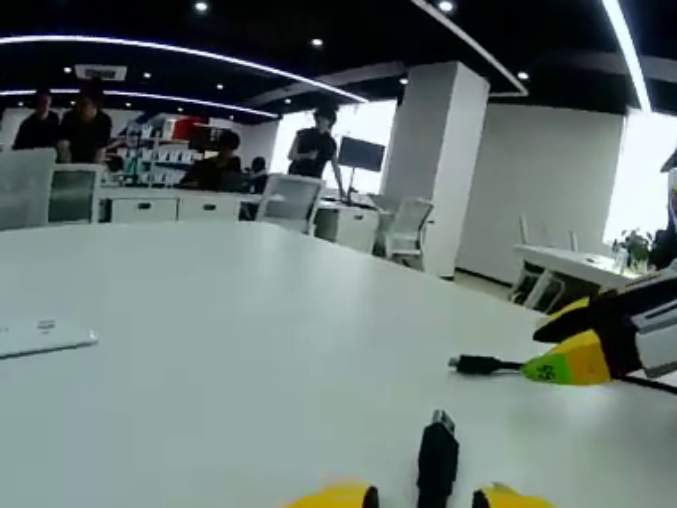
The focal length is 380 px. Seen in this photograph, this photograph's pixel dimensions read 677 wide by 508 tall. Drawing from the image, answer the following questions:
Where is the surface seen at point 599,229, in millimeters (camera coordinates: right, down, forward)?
(3007, -391, 3630)

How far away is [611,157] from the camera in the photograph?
349.6cm

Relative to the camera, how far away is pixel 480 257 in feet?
16.247

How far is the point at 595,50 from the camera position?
2656mm

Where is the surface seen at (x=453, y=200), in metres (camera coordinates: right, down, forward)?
(1.277, -0.625, 4.090)

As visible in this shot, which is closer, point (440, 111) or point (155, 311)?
point (155, 311)

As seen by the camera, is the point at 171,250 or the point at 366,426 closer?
the point at 366,426

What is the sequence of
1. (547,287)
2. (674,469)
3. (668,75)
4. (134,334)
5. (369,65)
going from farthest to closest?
(369,65), (668,75), (547,287), (134,334), (674,469)

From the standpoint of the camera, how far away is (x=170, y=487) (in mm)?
108

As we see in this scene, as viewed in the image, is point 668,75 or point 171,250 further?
point 668,75

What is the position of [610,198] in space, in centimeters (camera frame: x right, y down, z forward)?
(309.8, -76.6, 352.4)

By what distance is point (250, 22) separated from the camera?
12.755 ft

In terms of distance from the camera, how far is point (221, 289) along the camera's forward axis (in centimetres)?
35.3

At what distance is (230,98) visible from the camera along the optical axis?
6.384 m

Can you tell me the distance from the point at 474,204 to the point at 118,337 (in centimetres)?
531.4

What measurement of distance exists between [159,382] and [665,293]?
30.2 cm

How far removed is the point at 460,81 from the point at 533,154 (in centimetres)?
150.4

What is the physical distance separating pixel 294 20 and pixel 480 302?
14.636 ft

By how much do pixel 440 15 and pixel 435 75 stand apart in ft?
3.570

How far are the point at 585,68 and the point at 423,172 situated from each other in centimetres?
221.7

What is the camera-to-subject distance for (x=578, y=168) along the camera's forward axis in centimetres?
385.3

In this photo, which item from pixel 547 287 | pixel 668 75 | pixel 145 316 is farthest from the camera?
pixel 668 75

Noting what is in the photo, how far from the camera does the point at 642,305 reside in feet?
0.582
